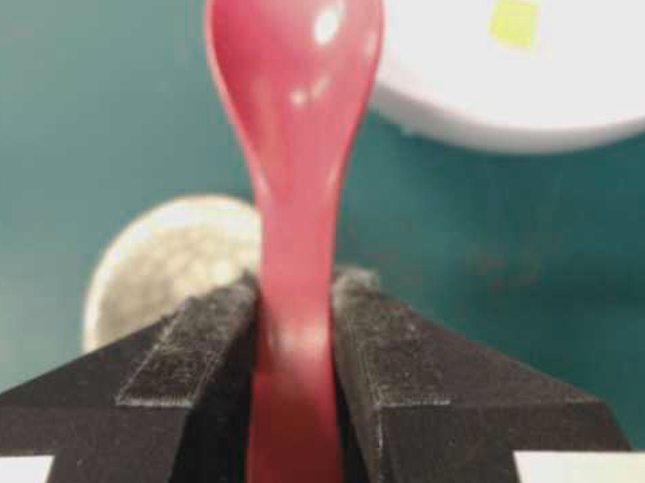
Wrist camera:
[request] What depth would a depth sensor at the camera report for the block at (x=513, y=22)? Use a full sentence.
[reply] The camera sees the block at (x=513, y=22) at a depth of 27.8cm.
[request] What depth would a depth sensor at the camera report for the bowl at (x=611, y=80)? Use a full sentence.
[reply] The camera sees the bowl at (x=611, y=80) at a depth of 27.3cm.
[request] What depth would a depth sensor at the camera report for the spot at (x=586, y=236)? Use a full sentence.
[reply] The camera sees the spot at (x=586, y=236) at a depth of 26.8cm.
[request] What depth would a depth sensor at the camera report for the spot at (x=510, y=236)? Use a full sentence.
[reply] The camera sees the spot at (x=510, y=236) at a depth of 26.9cm.
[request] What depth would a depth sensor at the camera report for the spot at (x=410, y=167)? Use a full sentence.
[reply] The camera sees the spot at (x=410, y=167) at a depth of 28.2cm.
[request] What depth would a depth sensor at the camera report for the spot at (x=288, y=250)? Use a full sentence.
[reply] The camera sees the spot at (x=288, y=250) at a depth of 16.2cm.
